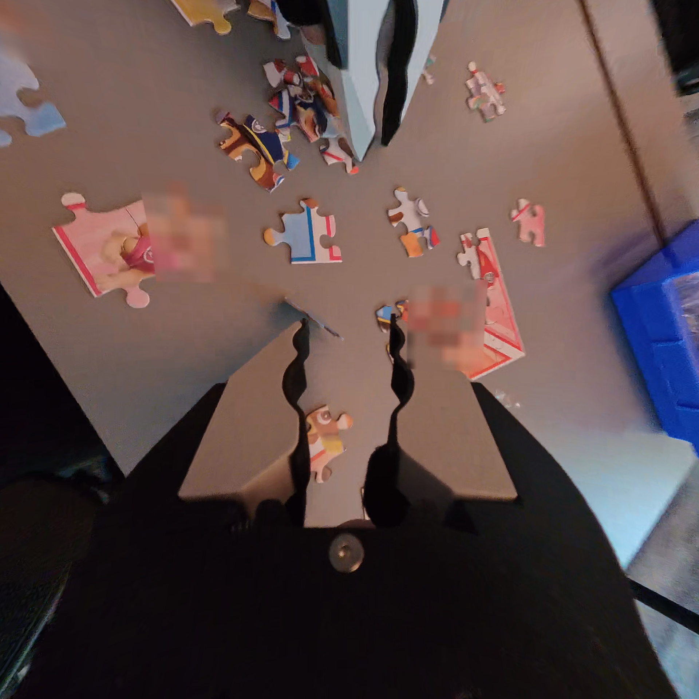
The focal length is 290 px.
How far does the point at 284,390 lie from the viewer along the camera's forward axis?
0.09 meters

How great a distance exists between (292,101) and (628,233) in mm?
393

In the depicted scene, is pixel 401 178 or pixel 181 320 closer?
pixel 181 320

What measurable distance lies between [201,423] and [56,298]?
0.13 metres

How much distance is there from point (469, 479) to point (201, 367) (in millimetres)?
152

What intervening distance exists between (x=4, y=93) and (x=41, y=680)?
233 mm

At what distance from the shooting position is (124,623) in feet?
0.14

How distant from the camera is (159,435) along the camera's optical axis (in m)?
0.16

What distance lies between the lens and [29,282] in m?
0.14

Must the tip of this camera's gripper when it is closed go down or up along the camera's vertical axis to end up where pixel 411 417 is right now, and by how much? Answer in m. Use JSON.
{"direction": "down", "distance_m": 0.034}

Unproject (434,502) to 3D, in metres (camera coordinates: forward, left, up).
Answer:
(0.066, -0.019, -0.034)

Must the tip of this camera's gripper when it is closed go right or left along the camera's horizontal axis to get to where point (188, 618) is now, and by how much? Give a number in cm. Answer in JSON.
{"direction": "left", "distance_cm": 2.4}

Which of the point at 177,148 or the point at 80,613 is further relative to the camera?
the point at 177,148

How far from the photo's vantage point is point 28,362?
238 millimetres

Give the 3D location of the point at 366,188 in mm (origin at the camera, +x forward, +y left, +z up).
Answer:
(215, -13, 118)

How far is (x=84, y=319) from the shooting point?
0.15 m

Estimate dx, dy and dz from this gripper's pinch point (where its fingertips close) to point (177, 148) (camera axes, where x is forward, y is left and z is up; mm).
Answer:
(17, 100, 101)

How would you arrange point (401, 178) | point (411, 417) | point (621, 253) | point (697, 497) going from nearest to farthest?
point (411, 417) → point (401, 178) → point (621, 253) → point (697, 497)

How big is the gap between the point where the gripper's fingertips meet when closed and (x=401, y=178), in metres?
0.14

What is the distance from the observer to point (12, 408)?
23.9 centimetres

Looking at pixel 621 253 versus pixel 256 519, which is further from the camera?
pixel 621 253

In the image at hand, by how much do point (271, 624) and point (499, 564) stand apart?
0.120ft

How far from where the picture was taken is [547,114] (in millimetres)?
300

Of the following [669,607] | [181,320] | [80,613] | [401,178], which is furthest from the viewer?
[669,607]

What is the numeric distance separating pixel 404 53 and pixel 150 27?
0.14 meters

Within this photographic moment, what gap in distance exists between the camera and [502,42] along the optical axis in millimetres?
281

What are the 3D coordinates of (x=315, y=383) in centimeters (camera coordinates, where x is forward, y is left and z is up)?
(19.2, 2.2, -2.2)
